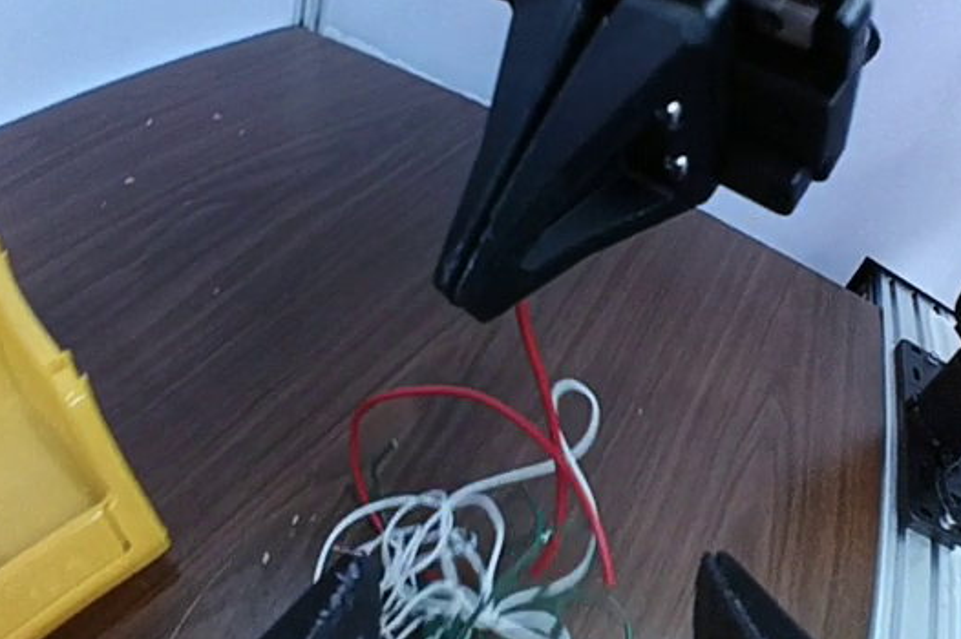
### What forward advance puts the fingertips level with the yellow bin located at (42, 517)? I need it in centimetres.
about 6.3 centimetres

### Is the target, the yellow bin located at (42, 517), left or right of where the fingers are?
left

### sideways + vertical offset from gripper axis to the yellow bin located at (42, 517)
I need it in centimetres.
left: 20.8 centimetres, down: 8.8 centimetres

